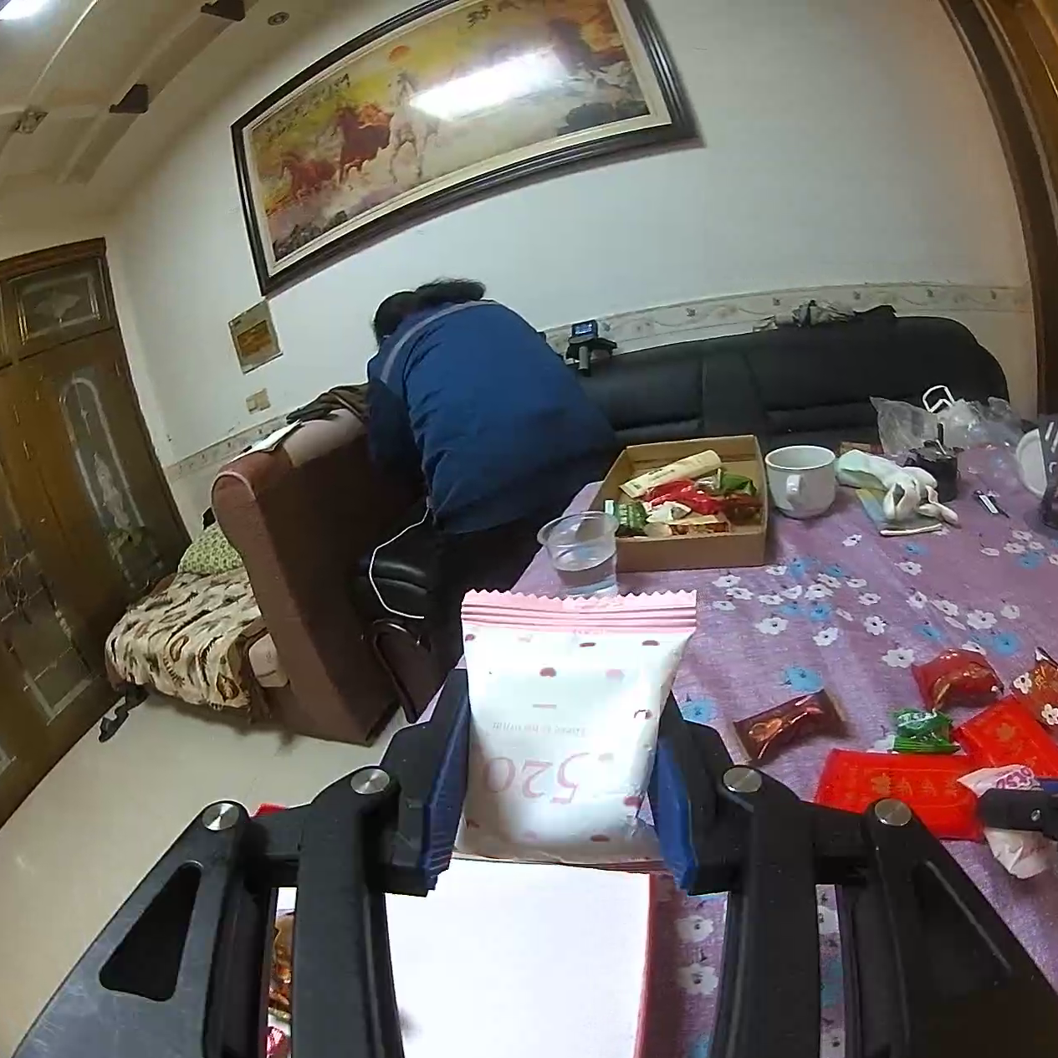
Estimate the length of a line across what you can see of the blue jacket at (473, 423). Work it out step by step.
Actual size ≈ 36.1 cm
Opposite edges: (420, 470), (555, 352)
Size in pixels = √((555 − 420)² + (470 − 352)²) = 179 px
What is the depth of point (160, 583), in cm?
220.9
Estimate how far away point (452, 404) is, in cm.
93.2
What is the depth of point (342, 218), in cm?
163.6
